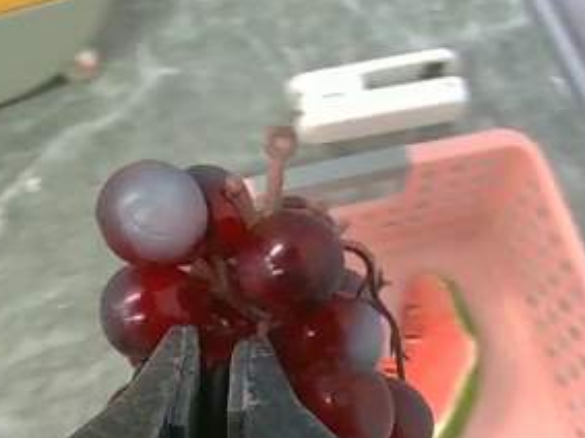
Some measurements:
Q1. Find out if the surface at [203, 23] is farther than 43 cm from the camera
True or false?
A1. True.

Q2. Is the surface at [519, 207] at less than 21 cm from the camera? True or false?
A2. False.

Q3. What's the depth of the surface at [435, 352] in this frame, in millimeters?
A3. ~421 mm.

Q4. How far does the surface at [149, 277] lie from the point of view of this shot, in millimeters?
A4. ~158 mm.

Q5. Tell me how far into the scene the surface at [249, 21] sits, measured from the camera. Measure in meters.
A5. ~0.543 m.

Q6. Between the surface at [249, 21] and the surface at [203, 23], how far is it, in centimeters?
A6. ~3.0 cm.

